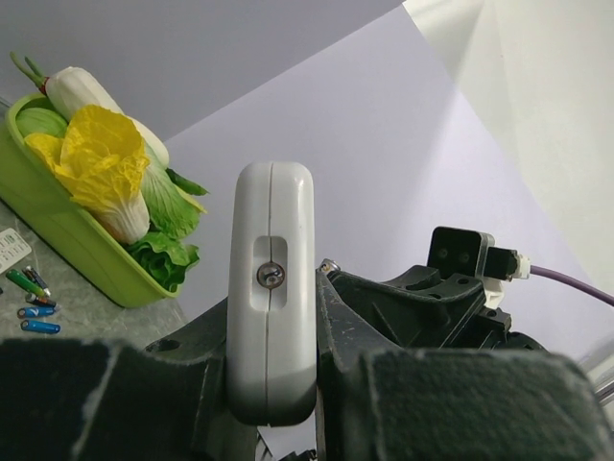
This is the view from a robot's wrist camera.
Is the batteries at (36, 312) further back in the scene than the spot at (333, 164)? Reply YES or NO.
NO
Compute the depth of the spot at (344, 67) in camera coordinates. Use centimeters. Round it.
Close to 98 cm.
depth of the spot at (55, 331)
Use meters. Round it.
Around 0.42 m.
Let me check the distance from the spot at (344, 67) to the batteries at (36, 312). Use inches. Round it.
It comes to 34 in.
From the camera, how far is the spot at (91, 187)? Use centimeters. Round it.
Close to 45 cm.
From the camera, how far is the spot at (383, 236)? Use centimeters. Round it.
It's 89 cm away.
